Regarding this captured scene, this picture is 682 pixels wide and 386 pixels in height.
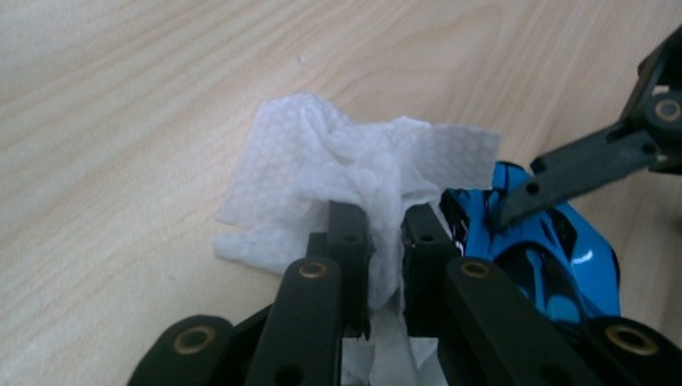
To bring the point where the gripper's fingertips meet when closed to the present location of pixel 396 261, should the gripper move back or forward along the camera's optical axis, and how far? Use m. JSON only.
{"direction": "back", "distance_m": 0.027}

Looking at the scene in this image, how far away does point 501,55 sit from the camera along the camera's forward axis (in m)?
0.164

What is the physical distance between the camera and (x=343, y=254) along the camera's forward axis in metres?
0.074

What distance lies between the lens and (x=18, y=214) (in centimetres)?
8.7

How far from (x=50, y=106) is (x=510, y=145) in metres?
0.162

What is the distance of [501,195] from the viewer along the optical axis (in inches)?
4.33

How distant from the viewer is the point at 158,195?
0.098 metres

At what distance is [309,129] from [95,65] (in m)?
0.068

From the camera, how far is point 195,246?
9.8cm

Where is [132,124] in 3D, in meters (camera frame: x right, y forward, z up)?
(-0.061, 0.102, 0.020)

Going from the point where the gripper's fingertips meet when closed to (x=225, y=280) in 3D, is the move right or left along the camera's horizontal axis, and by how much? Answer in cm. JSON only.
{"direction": "left", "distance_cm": 4.2}

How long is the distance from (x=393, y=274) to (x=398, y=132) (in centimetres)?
4.0

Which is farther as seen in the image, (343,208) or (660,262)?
(660,262)

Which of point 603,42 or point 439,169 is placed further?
point 603,42

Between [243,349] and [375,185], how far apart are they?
0.162 feet

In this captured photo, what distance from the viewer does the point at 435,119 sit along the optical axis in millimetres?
139

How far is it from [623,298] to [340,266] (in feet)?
0.464

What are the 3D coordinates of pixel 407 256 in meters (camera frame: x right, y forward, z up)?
(0.014, 0.076, -0.014)

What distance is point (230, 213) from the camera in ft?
0.304

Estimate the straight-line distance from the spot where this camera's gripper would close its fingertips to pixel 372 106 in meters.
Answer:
0.044

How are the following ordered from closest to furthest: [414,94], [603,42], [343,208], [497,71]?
[343,208] < [414,94] < [497,71] < [603,42]

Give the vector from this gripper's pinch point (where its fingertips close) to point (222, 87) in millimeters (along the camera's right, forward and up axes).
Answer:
(-48, 0, 42)

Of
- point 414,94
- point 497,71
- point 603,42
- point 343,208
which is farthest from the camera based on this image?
point 603,42

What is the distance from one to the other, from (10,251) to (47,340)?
0.023 m

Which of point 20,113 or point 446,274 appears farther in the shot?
point 20,113

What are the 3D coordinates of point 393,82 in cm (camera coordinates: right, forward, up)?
(2.1, 13.8, 4.4)

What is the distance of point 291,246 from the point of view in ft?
0.296
